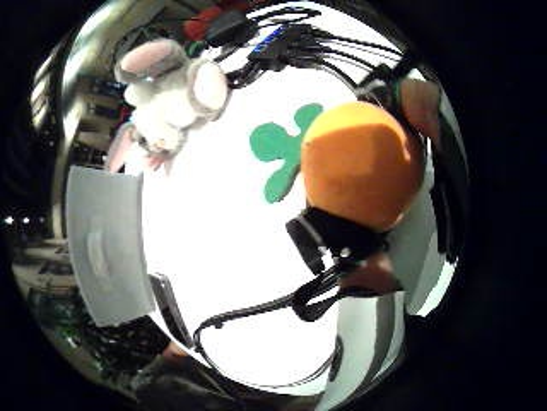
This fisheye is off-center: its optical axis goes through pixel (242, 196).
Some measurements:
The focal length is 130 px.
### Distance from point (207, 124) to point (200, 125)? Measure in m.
About 0.013 m

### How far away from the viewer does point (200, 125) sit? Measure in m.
About 0.151 m

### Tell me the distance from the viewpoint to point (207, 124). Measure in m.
About 0.145 m

